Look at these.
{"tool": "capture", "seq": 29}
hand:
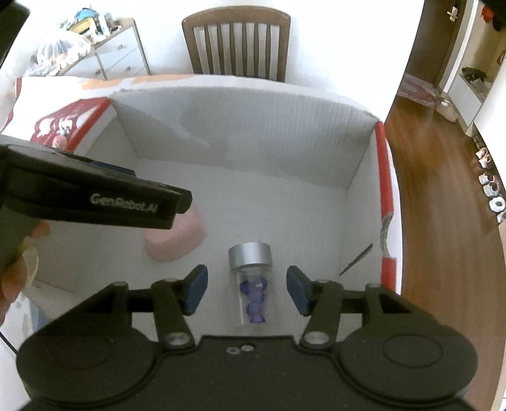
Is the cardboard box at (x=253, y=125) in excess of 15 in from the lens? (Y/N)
N.
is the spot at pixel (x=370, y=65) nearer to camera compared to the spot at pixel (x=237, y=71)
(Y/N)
Y.
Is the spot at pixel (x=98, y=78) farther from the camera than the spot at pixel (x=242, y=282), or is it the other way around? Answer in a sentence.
Between the spot at pixel (x=98, y=78) and the spot at pixel (x=242, y=282), the one lying at greater depth is the spot at pixel (x=98, y=78).
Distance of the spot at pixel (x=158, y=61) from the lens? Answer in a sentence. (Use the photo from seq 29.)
The spot at pixel (x=158, y=61) appears at a camera distance of 39.7 in.
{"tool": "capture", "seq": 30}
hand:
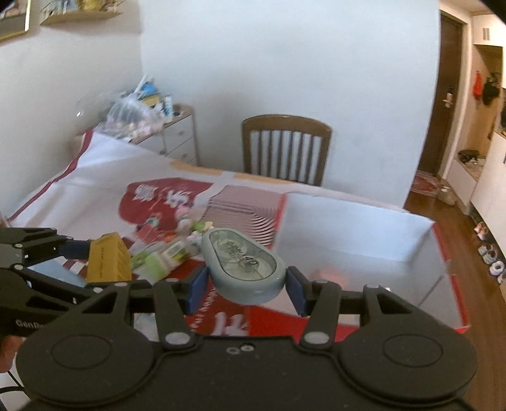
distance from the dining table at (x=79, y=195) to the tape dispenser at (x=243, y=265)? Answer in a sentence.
As the crow flies, the dining table at (x=79, y=195) to the tape dispenser at (x=243, y=265) is 27.4 in.
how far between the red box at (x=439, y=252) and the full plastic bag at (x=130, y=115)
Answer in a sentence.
Measured in 3D, the distance from the red box at (x=439, y=252) to the full plastic bag at (x=130, y=115) is 44.5 in.
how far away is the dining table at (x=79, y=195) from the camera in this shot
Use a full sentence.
The distance between the camera and the dining table at (x=79, y=195) comes out to 23.3 in.
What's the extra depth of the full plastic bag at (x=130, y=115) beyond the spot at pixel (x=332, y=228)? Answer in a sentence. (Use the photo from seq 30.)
With the spot at pixel (x=332, y=228) set to zero depth, the full plastic bag at (x=130, y=115) sits at 18.9 in.
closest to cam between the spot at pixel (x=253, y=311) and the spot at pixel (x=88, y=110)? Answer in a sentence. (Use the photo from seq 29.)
Measured from the camera, the closer of the spot at pixel (x=253, y=311) and the spot at pixel (x=88, y=110) is the spot at pixel (x=253, y=311).
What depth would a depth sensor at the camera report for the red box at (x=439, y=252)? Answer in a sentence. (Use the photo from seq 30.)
The red box at (x=439, y=252) appears at a camera distance of 11.0 in.
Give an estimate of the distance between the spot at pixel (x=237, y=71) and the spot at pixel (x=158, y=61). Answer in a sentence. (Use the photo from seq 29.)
The direct distance between the spot at pixel (x=237, y=71) and the spot at pixel (x=158, y=61) works out to 18.1 in.
